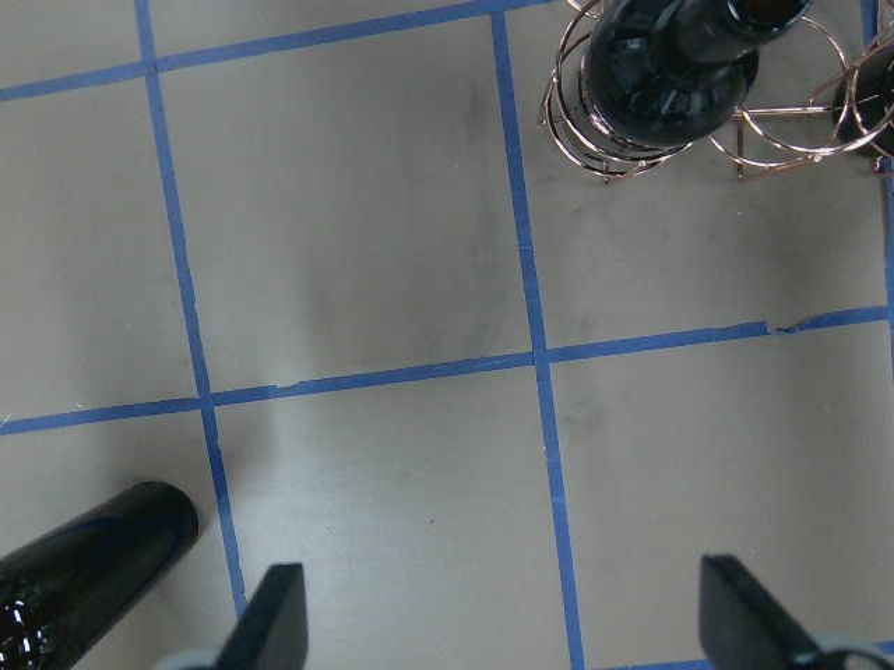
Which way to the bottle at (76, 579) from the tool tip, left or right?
left
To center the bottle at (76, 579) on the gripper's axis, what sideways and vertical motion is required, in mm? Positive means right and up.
[-217, -92]
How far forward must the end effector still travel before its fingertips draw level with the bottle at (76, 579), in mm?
184
